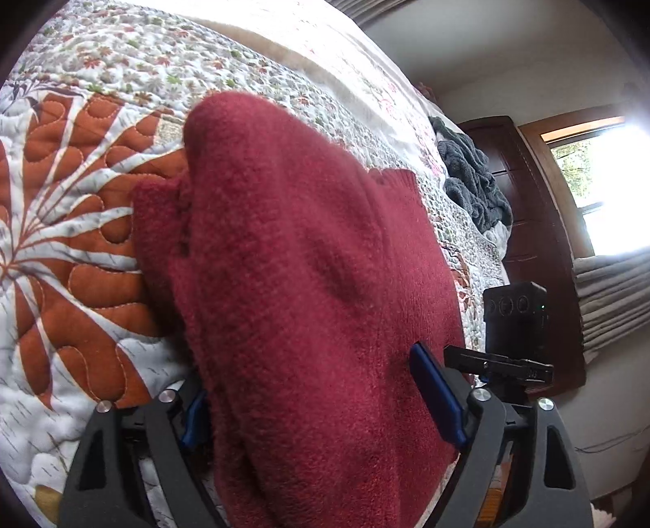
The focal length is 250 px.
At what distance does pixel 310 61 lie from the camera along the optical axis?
25.3 cm

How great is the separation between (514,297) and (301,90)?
12.54 inches

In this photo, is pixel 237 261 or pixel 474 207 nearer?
pixel 237 261

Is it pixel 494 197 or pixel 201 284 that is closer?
pixel 201 284

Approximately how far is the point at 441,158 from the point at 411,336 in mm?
863

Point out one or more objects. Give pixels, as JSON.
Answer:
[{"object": "red sweater", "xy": [308, 284]}, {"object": "quilt", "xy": [80, 243]}]

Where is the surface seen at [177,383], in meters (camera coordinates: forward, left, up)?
(0.077, 0.058, -0.046)

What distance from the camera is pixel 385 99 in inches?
20.40

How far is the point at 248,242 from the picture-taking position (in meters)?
0.061

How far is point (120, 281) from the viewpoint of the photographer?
0.074m

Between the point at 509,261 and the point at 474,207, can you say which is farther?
the point at 509,261

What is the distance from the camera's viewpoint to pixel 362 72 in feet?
1.594

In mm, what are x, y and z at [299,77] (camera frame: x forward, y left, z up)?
(238, 30, 224)

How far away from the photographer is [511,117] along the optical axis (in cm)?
120.7

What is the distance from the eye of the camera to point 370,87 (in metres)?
0.481

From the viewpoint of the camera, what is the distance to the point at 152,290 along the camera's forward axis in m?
0.080

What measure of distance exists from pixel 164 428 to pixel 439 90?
2289mm

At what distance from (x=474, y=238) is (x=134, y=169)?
2.884ft
